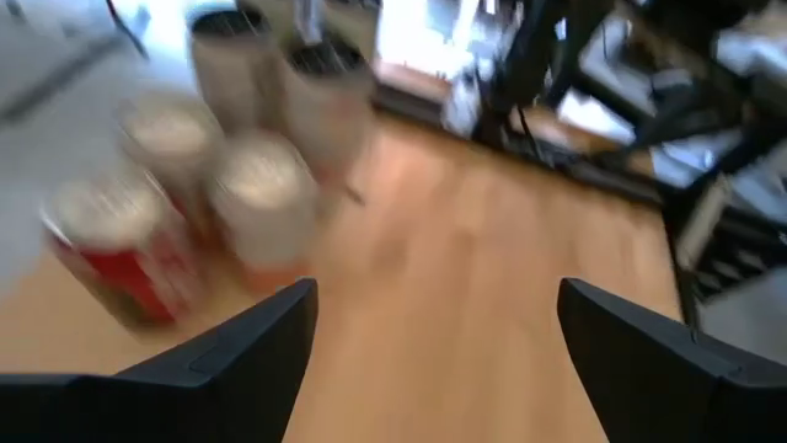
Set the gripper width for the can at (223, 185): how wide is it? Round it. The can at (223, 185): about 6 centimeters.
For this image, determine the depth of the can at (223, 185). Round it. 24 centimeters, roughly.
Work out how long the can at (223, 185) is. Round it. Looks like 10 centimeters.
